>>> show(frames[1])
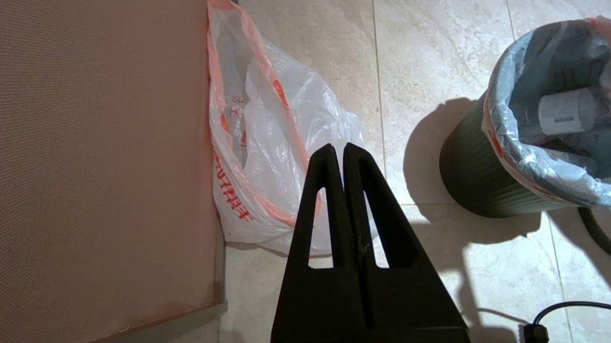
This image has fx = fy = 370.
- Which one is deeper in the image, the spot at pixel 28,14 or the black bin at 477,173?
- The black bin at 477,173.
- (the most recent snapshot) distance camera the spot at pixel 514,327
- 65.6 centimeters.
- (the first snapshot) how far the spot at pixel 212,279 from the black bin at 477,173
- 43.5 centimeters.
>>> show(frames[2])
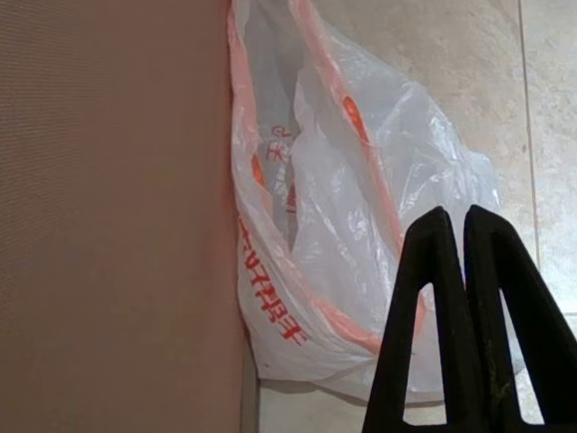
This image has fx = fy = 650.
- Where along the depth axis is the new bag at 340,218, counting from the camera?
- 57.7 centimeters.
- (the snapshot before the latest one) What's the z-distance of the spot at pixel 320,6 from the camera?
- 86.2 centimeters.
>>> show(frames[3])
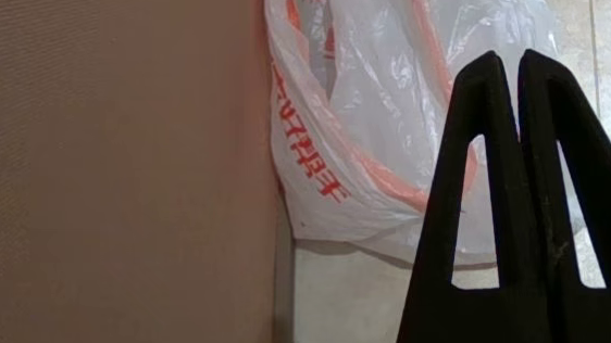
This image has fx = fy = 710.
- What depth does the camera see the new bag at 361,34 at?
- 56.9 centimeters.
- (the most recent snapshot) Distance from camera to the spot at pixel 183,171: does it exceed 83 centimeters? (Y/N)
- N.
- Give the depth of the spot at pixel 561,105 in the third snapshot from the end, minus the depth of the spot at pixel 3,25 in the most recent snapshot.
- 26.5 centimeters.
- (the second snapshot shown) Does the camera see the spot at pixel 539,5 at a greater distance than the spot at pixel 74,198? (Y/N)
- Y.
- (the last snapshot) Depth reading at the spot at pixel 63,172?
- 29.2 centimeters.
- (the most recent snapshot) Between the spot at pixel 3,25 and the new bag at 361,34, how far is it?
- 35.2 centimeters.
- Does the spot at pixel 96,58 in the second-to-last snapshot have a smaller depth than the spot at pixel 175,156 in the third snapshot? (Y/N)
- Y.
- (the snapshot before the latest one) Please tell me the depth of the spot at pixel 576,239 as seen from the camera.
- 69.1 centimeters.
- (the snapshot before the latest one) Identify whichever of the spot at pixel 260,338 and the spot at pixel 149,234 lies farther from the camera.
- The spot at pixel 260,338.
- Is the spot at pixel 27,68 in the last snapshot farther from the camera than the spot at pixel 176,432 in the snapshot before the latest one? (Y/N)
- N.
